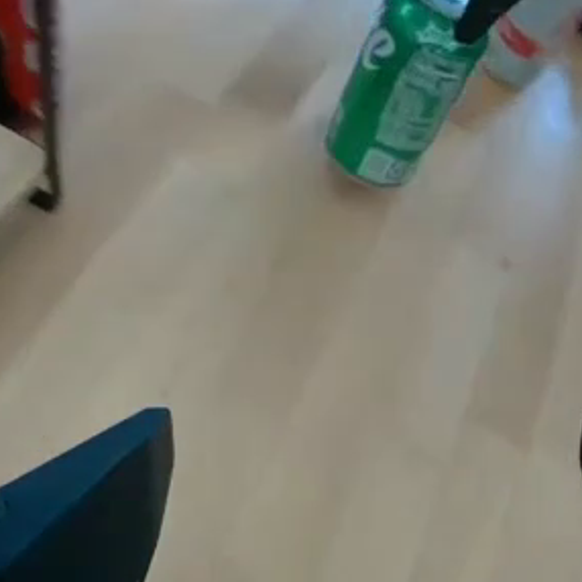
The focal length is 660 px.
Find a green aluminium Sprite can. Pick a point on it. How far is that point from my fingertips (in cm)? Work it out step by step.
Where the fingertips would meet: pixel (370, 435), depth ≈ 11.0 cm
Green aluminium Sprite can: pixel (414, 68), depth ≈ 37.1 cm
Forward = object depth − fingertip depth = 37.1 − 11.0 = 26.1 cm
Right of the fingertips ≈ 4.9 cm
Down from the fingertips ≈ -16.2 cm
Straight-line distance = √(forward² + right² + down²) = √(26.1² + 4.9² + (-16.2)²) = 31.1 cm
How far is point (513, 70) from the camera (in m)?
0.54
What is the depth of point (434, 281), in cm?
44.2
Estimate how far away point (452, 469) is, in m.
0.39
